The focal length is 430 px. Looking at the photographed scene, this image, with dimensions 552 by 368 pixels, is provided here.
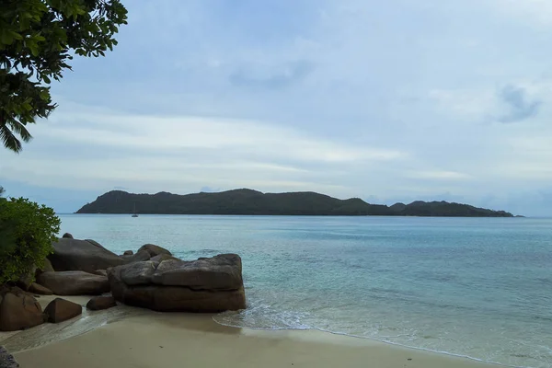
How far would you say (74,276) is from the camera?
1321cm

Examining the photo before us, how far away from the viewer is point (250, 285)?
666 inches

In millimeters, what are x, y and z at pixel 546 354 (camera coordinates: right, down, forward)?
(5381, 3401, 8547)

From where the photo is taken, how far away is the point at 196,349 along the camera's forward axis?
795cm

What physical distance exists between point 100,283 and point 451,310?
10.7 meters

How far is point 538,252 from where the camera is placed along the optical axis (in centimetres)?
3434

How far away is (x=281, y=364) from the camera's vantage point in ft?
24.1

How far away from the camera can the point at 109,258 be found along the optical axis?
666 inches

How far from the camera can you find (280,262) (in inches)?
1002

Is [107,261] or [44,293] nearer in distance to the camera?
[44,293]

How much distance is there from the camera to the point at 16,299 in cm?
900

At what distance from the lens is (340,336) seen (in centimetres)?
945

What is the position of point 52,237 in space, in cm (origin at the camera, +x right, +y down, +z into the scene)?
(-575, 139, 1106)

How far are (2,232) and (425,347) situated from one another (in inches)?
308

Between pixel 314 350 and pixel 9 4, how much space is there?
7.37m

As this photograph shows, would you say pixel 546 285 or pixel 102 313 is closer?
pixel 102 313

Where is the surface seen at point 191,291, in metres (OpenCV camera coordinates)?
(-2.14, 2.72, 10.88)

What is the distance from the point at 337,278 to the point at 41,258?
12510 millimetres

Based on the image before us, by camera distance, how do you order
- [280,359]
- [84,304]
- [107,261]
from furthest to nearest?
[107,261] → [84,304] → [280,359]

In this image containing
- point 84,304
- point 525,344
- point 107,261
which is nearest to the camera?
point 525,344

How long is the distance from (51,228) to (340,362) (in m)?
7.86

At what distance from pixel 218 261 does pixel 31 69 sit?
25.6ft

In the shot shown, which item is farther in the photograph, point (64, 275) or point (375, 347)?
point (64, 275)
